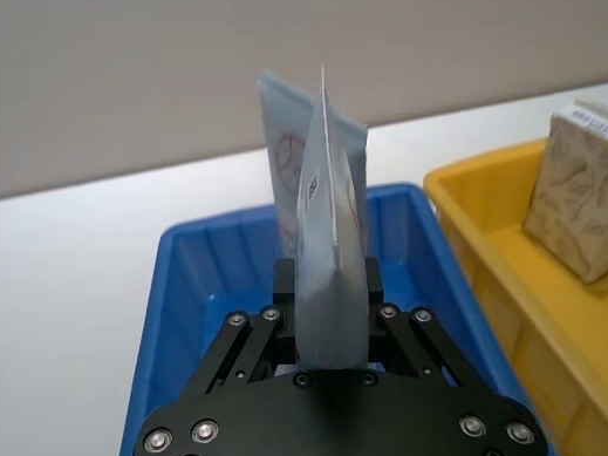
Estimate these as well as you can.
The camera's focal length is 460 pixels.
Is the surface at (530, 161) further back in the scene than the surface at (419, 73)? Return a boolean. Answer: false
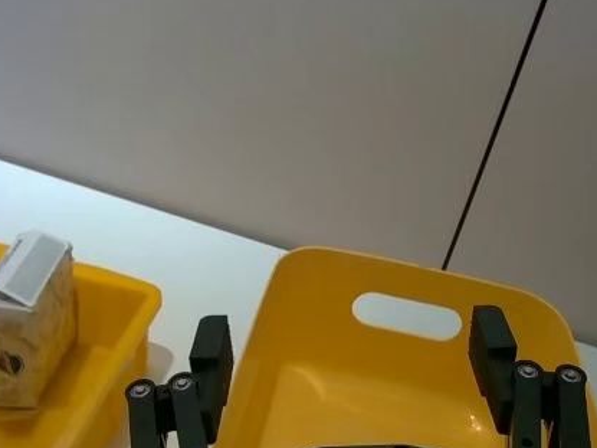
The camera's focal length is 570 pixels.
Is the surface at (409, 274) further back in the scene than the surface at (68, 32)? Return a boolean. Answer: false
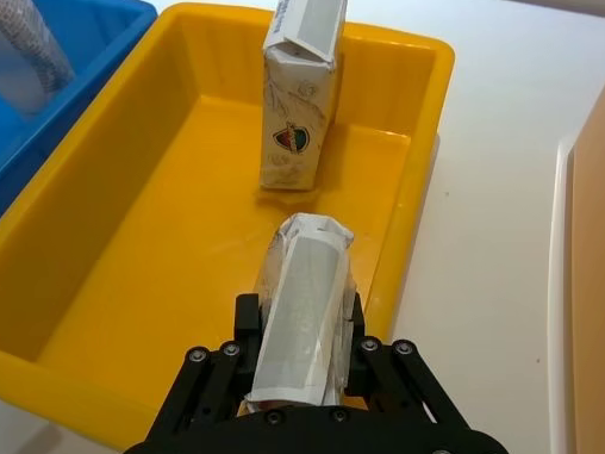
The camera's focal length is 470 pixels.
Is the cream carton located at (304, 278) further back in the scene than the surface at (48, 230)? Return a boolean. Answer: false
